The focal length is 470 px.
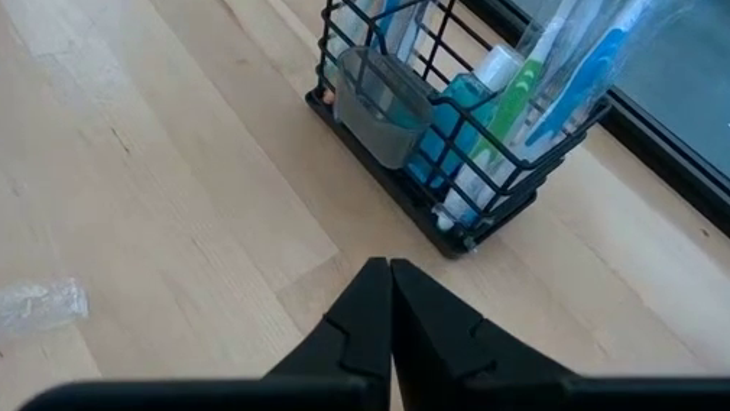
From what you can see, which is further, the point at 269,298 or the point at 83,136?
the point at 83,136

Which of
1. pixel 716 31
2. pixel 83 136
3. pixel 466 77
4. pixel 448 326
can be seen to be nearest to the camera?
pixel 448 326

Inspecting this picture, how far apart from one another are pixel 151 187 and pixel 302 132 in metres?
0.105

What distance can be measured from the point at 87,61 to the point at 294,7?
0.164 metres

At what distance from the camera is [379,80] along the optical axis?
24.3 cm

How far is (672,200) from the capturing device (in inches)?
13.76

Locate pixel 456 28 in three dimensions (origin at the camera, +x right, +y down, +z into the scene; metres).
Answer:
(0.079, -0.154, 0.409)

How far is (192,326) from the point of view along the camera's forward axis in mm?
246

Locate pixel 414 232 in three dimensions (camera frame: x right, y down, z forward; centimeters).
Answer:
(3.1, 1.7, 29.8)

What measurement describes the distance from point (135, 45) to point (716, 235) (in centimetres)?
44.1

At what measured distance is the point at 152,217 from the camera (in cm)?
27.2

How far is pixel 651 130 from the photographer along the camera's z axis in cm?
36.1

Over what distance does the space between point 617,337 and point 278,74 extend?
28.6 cm

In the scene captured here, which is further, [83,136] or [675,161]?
[675,161]

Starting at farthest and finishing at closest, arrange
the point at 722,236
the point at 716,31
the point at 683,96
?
the point at 716,31 > the point at 683,96 > the point at 722,236

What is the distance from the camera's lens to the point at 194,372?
9.25 inches

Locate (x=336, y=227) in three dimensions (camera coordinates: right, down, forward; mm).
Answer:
(-18, 14, 291)

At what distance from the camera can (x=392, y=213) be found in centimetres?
30.3

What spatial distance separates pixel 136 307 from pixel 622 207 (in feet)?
1.058

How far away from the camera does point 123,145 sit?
0.293 metres

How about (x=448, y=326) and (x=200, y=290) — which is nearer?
(x=448, y=326)

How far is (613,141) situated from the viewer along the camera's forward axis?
370 mm

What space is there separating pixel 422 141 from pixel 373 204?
6.6 cm
